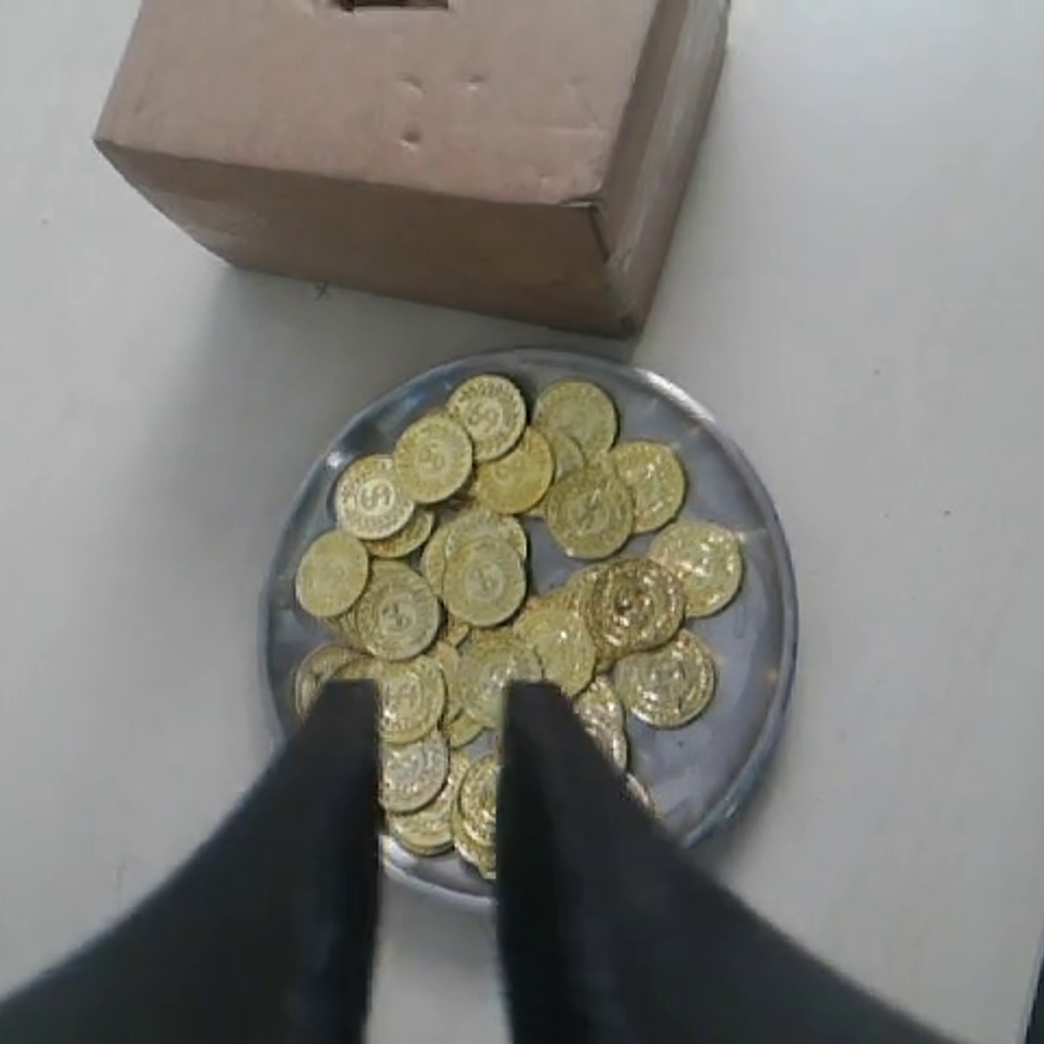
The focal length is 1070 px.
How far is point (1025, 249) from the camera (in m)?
0.376
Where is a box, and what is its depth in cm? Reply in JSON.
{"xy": [466, 153], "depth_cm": 33.6}
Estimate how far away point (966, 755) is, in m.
0.344
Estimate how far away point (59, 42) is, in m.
0.560
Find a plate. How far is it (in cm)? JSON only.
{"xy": [701, 771], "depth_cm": 36.4}
